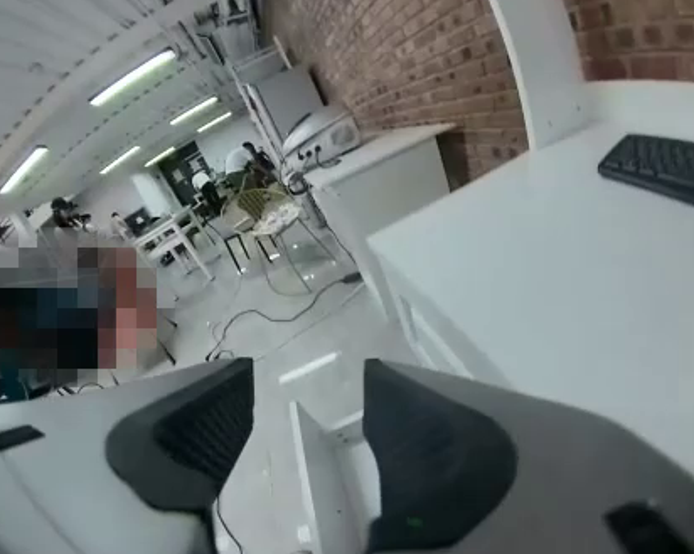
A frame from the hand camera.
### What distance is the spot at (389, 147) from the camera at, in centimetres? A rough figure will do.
approx. 93cm

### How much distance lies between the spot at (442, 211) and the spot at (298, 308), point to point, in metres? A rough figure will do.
approx. 1.40m

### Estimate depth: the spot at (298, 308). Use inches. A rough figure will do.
approx. 65in

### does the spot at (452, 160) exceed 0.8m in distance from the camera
yes

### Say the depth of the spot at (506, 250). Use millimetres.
approx. 252mm

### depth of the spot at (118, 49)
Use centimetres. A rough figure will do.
approx. 134cm

